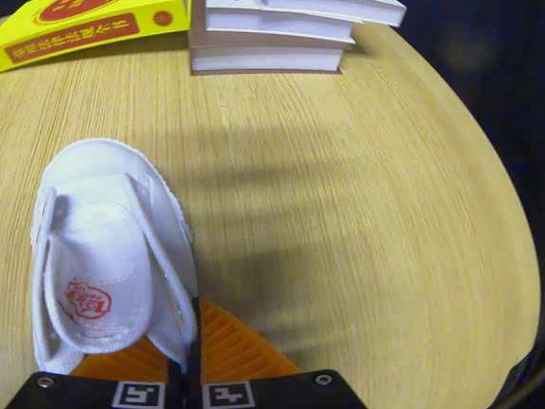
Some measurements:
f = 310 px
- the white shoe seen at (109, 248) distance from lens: 0.12m
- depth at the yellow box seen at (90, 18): 0.20m
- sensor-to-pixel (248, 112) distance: 0.25m
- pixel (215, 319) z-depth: 0.13m
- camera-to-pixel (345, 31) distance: 0.26m
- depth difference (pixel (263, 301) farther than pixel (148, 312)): 0.06m
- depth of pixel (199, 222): 0.19m
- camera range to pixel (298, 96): 0.27m
